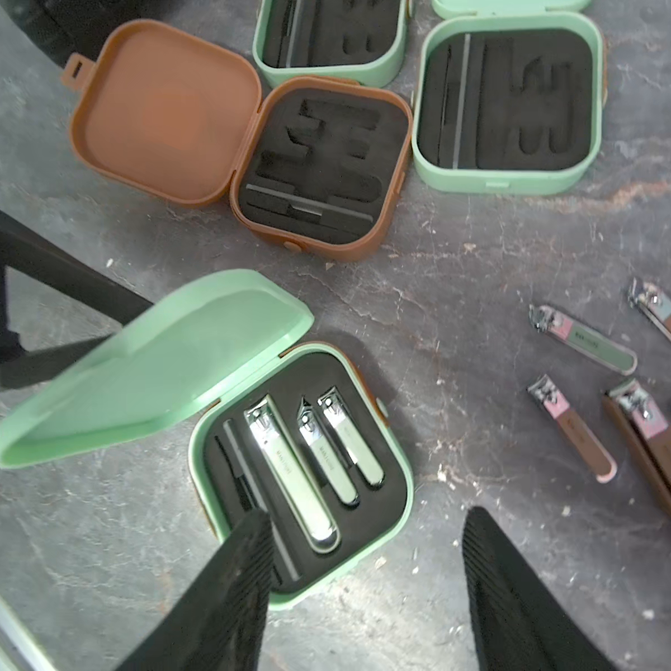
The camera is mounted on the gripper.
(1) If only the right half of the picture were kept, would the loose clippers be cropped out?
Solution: No.
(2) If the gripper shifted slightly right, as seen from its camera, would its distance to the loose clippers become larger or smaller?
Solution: Smaller.
